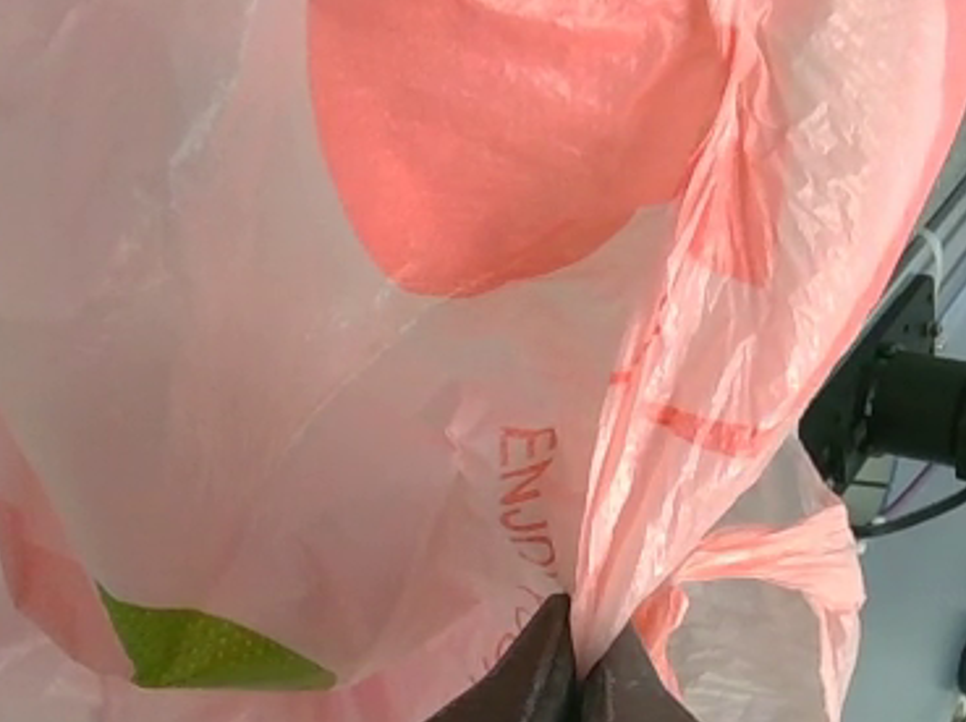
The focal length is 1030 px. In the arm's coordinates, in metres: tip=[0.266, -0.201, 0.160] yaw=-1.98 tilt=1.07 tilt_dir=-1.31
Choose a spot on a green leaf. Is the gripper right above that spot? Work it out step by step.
Green leaf: pixel (174, 647)
Where the gripper would land: (466, 582)
Offset right in the image ≈ -0.020 m
Offset up in the image ≈ -0.019 m
Image right, in the arm's axes = (cos(yaw), sin(yaw)) = (cos(-1.98), sin(-1.98)) = (-0.398, -0.917)
Image up, in the arm's axes = (-sin(yaw), cos(yaw)) = (0.917, -0.398)
Move = offset right · image right + offset up · image up = -0.020 · (-0.398, -0.917) + (-0.019) · (0.917, -0.398) = (-0.009, 0.026) m
New position = tip + move = (0.266, -0.201) + (-0.009, 0.026) = (0.257, -0.175) m
Length of the move = √((-0.009)² + 0.026²) = 0.028 m
Lined up (within 0.02 m)? 0.028 ≥ 0.02, so no
